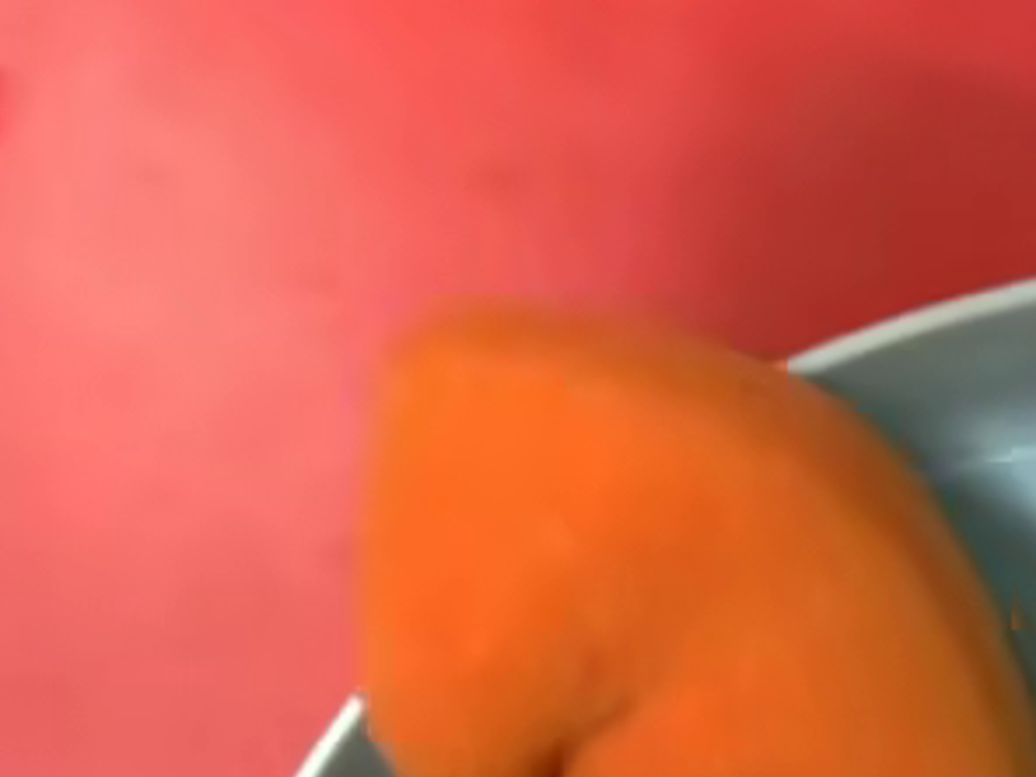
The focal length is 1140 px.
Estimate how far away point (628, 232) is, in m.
0.111
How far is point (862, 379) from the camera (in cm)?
9.2
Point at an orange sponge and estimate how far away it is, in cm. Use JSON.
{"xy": [684, 649], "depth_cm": 7.3}
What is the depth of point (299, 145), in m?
0.118
